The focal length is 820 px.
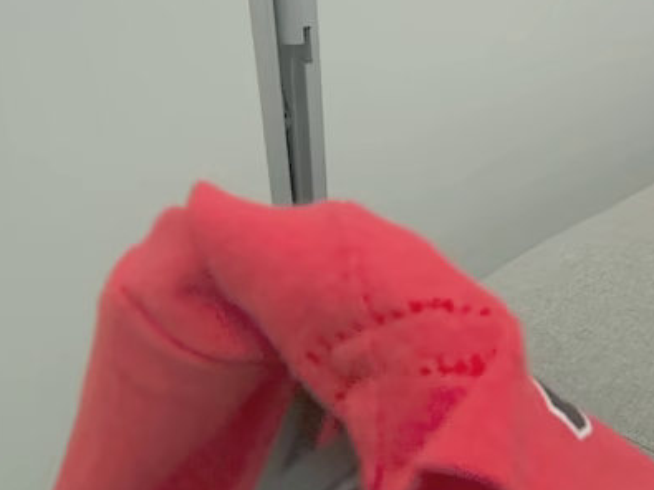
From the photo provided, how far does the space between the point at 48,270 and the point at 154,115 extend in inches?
6.11

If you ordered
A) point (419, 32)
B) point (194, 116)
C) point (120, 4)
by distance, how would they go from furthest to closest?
point (419, 32), point (194, 116), point (120, 4)

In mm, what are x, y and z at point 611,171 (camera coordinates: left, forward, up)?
(-443, 1223, 114)

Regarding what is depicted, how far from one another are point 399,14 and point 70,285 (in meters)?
0.425

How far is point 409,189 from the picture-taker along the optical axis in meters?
0.941

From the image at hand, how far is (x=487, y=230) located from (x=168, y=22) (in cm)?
53.6

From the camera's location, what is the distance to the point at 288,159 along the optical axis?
0.827m

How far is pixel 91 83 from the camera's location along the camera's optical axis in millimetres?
657

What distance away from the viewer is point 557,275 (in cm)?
61.7

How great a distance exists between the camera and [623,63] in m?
1.140

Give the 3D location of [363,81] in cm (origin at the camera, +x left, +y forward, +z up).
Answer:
(-4.0, 84.1, 16.7)

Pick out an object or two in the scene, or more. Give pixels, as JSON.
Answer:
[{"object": "cloth", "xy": [335, 312]}]

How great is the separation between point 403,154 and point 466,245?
0.617ft

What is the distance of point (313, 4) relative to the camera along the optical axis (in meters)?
0.772

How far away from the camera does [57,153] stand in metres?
0.654

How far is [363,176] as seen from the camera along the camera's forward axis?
2.902ft

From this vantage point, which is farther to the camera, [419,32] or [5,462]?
[419,32]
